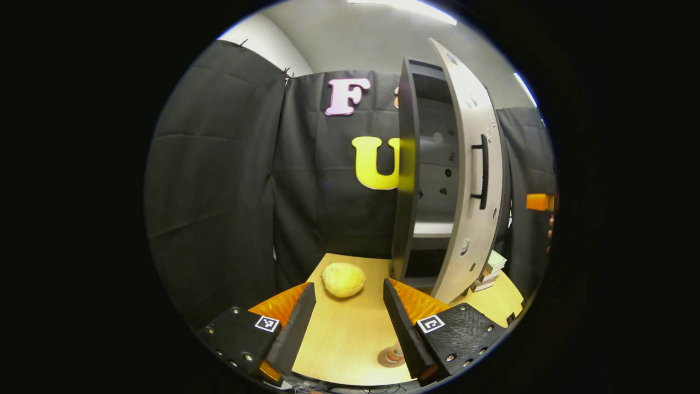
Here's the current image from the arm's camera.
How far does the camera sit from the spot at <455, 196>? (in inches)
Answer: about 28.3 inches
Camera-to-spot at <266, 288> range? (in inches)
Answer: about 38.6 inches
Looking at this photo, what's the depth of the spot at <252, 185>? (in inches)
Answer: about 35.2 inches
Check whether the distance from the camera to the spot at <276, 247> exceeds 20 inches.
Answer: yes
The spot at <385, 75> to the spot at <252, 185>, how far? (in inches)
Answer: about 45.2 inches
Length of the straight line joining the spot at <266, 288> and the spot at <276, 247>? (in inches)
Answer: about 14.3 inches
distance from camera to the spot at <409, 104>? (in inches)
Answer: about 18.4 inches
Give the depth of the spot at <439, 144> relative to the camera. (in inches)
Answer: about 27.3 inches
